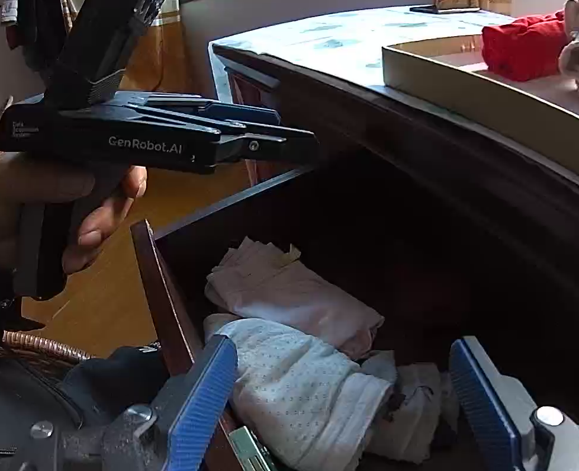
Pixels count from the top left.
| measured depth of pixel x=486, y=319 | 24.4 cm |
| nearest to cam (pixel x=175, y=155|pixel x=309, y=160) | pixel x=175, y=155 |
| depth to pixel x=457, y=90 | 19.2 cm |
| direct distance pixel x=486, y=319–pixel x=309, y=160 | 18.1 cm |
